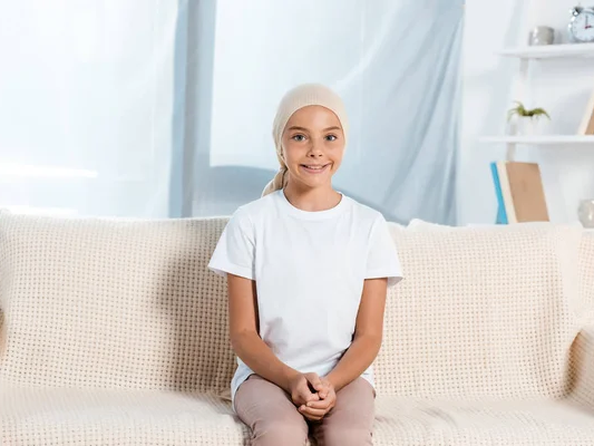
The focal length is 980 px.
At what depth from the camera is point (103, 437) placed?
1.61 metres

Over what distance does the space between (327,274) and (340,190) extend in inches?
72.9

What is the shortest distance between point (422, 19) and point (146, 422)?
248 cm

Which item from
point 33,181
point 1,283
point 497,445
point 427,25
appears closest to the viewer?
point 497,445

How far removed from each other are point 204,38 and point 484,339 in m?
1.71

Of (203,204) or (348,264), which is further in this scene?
(203,204)

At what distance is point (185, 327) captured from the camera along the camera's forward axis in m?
2.02

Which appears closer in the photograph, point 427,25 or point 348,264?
point 348,264

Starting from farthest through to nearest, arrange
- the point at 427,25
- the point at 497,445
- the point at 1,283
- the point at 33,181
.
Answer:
the point at 427,25
the point at 33,181
the point at 1,283
the point at 497,445

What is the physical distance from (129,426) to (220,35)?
2.01 meters

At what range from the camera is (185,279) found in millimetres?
2038

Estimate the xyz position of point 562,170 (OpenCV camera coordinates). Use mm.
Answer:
(975, -195, 3608)

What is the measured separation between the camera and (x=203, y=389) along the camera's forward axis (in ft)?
6.60

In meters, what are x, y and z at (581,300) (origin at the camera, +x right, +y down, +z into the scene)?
(0.63, 0.17, 2.17)

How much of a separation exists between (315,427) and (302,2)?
85.3 inches

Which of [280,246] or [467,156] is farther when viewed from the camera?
[467,156]

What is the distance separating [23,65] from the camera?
310cm

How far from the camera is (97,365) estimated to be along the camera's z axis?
1980 mm

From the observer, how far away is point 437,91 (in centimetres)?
379

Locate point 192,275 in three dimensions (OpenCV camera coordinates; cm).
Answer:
(-22, 11, 204)

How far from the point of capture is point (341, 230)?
73.3 inches

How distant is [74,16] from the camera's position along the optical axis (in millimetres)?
3144

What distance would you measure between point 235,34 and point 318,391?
6.58 ft
